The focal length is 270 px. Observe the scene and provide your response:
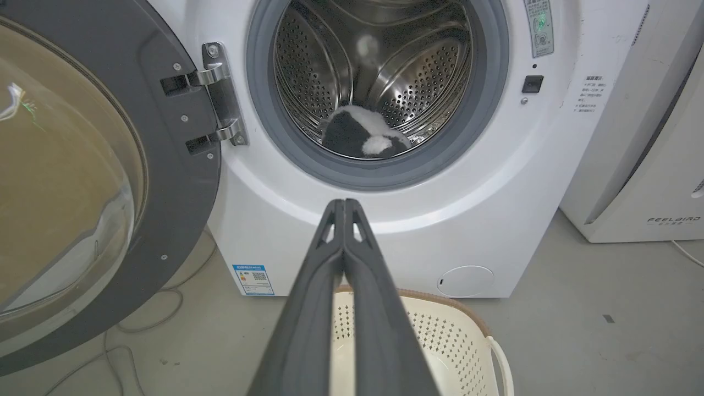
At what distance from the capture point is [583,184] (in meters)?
0.726

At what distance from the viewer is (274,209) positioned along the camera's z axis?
46.6 centimetres

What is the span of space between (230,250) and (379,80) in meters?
0.553

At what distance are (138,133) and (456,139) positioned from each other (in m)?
0.407

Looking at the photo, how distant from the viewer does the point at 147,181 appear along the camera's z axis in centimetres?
31.4

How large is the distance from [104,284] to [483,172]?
0.501 metres

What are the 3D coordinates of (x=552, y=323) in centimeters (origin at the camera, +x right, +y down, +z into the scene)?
(44.2, 28.4, 56.1)

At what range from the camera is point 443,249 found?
501mm

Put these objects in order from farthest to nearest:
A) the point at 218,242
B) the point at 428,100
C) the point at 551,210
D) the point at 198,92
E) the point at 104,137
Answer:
the point at 428,100 > the point at 218,242 > the point at 551,210 > the point at 198,92 > the point at 104,137

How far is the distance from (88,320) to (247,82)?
37.1 centimetres

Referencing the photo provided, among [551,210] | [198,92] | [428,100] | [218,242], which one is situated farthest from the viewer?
[428,100]

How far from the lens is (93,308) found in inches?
12.68

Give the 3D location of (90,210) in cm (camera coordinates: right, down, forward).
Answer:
(-22.0, 1.6, 22.1)

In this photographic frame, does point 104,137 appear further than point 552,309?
No

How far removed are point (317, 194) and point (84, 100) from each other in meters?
0.314

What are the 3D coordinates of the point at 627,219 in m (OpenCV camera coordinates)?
(0.716, 0.068, 0.649)

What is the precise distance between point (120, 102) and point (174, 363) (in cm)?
54.0

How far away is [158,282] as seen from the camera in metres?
0.376

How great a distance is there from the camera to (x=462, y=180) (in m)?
0.434

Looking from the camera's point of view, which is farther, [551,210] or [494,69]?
[551,210]

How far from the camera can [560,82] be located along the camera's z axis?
13.02 inches

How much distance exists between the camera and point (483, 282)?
55.7cm

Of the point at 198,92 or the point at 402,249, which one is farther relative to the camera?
the point at 402,249
